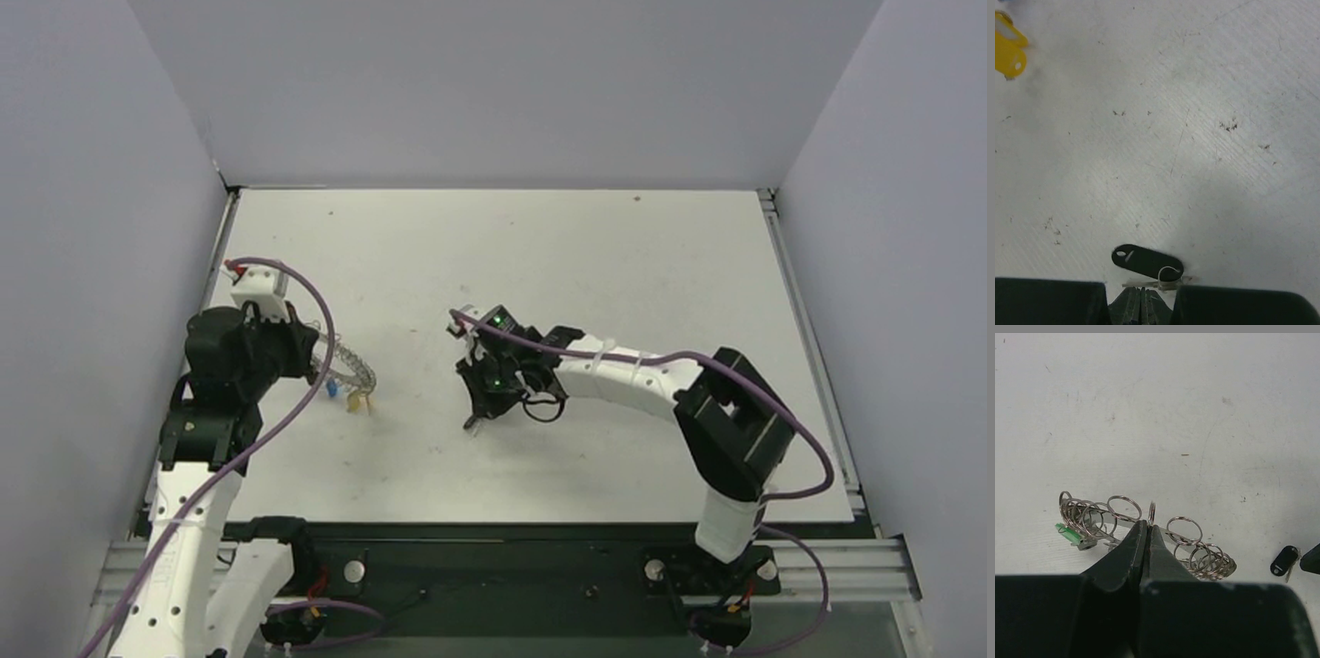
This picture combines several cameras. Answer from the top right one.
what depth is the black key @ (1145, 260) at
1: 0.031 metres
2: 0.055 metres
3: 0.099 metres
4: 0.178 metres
4
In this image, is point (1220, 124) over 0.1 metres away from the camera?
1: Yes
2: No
1
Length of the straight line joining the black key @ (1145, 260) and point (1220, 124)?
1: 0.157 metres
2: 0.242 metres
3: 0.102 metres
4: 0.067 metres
3
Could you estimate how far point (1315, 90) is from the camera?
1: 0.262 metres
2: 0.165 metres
2
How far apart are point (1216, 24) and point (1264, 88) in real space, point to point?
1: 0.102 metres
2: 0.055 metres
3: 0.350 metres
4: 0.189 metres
2
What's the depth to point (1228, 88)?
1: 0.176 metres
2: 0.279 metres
1
